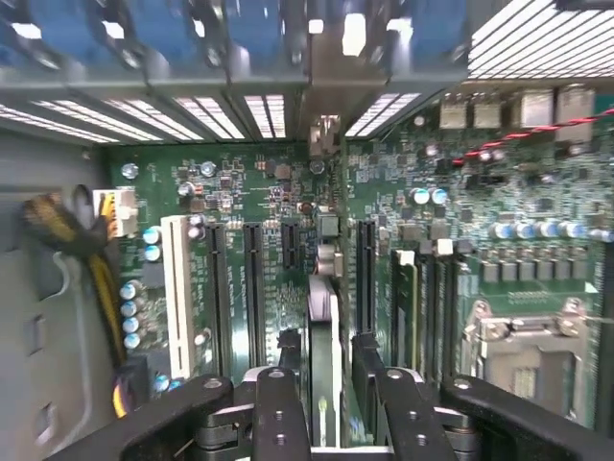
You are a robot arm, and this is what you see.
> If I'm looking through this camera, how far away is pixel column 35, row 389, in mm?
150mm
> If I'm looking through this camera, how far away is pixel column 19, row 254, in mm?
142mm
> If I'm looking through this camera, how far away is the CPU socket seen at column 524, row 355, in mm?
218mm
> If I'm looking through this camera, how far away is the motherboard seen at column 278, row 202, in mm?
206mm
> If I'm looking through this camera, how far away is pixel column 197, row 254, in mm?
206mm
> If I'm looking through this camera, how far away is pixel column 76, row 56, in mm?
89mm
